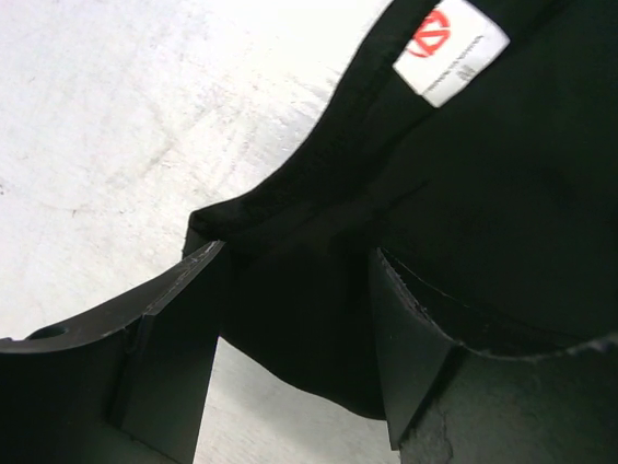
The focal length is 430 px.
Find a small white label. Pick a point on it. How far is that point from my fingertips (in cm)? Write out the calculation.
Where the fingertips would meet: at (296, 255), depth ≈ 14.9 cm
Small white label: at (457, 42), depth ≈ 13.8 cm
Forward = object depth − fingertip depth = 13.8 − 14.9 = -1.1 cm
Right of the fingertips ≈ 5.2 cm
Down from the fingertips ≈ -7.0 cm
Straight-line distance = √(forward² + right² + down²) = √((-1.1)² + 5.2² + (-7.0)²) = 8.8 cm
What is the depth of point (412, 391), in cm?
8.3
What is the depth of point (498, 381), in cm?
4.6
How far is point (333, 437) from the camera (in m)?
0.170
